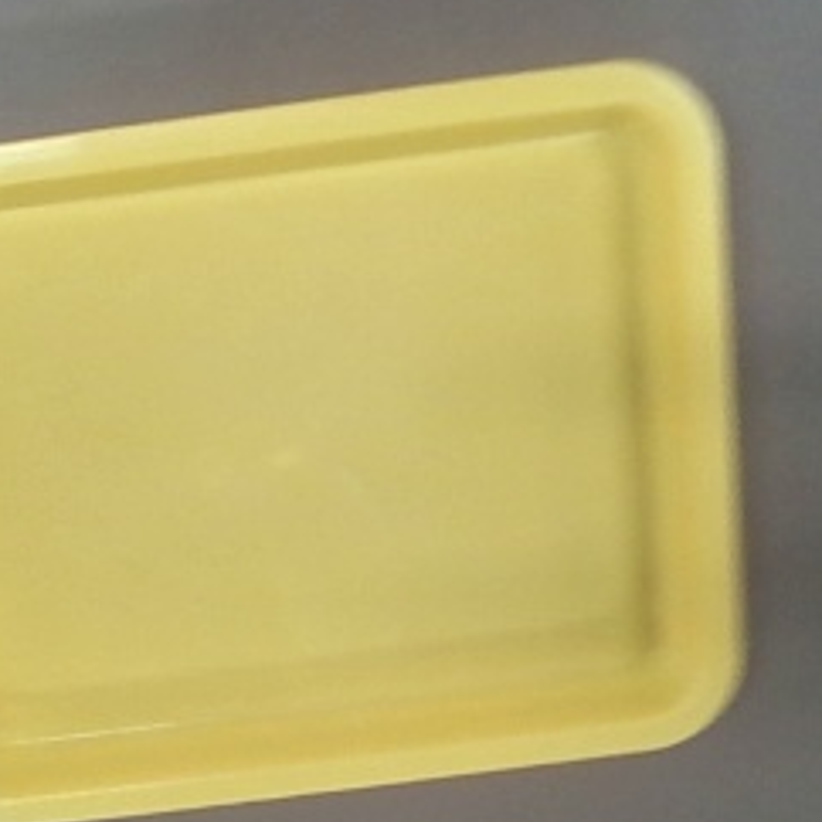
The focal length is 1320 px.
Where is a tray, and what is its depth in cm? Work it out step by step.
Location: (273, 480)
Edge pixels: (242, 112), (330, 789)
Size in the image = √((330 - 242)² + (789 - 112)²) = 683 px
True size ≈ 26.6 cm
Distance = focal length × true size / size in the image = 1320 × 26.6 / 683 = 51.4 cm
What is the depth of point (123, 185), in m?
0.48
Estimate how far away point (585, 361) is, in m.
0.51
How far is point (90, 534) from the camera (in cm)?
52.6
